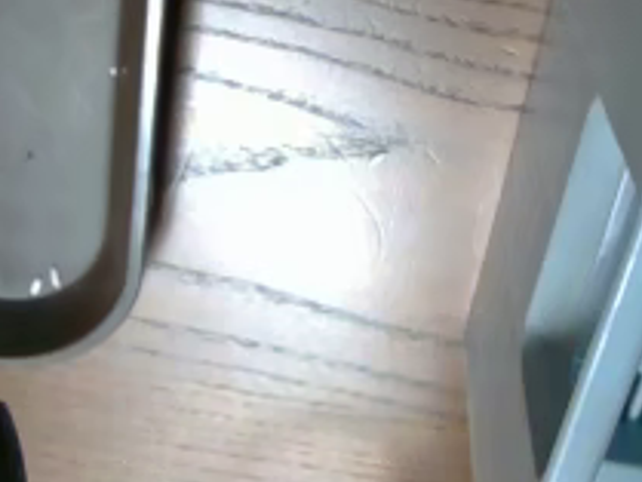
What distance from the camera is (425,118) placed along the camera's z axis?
26.0 cm

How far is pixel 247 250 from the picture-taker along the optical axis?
292 mm

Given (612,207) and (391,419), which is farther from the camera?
(391,419)

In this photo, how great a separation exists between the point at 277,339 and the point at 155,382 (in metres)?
0.046

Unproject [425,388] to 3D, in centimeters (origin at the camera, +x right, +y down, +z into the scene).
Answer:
(3.2, 4.4, 31.2)

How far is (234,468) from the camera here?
34.3 cm

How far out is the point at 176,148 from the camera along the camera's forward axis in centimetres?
27.5

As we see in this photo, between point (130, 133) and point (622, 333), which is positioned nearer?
point (622, 333)

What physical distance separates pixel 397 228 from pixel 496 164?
34 mm

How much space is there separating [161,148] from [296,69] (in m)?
0.046

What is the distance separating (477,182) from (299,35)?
2.47 inches

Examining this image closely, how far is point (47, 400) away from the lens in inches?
13.28

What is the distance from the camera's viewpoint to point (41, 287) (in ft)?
1.003

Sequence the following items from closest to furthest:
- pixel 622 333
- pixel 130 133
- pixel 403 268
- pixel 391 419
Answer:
pixel 622 333, pixel 130 133, pixel 403 268, pixel 391 419

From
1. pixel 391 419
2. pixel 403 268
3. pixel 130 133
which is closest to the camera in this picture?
pixel 130 133

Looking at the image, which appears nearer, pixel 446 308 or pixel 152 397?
pixel 446 308

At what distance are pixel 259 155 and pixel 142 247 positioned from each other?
4.2 centimetres

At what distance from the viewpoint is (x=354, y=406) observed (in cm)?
32.0

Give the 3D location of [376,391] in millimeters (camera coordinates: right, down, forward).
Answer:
(18, 46, 315)

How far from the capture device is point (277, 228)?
28.6 cm

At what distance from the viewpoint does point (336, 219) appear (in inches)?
11.08

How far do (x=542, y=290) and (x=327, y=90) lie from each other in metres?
0.083

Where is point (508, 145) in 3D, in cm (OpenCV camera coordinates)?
(5.0, -2.5, 26.0)
